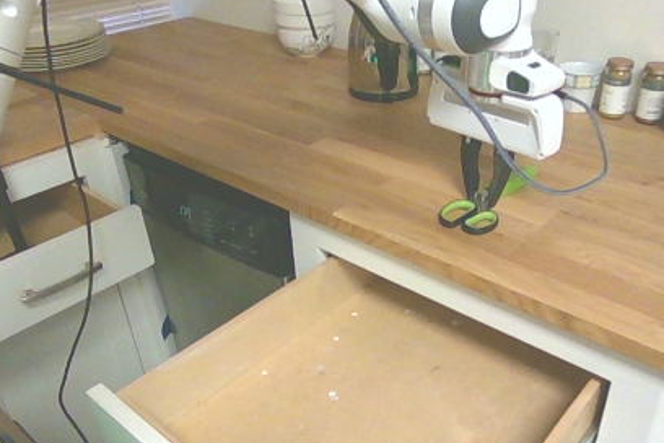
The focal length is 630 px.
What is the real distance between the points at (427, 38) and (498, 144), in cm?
19.3
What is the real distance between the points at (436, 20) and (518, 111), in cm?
17.2
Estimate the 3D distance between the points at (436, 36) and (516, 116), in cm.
16.1
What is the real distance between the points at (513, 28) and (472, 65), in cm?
8.1
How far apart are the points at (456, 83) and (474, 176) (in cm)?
13.2
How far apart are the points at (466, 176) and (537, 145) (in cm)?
14.0
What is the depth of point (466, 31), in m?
0.661
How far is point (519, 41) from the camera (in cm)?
74.6
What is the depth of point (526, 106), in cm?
75.7
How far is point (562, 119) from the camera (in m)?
0.766
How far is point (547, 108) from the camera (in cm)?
74.4
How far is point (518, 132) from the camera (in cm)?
78.4
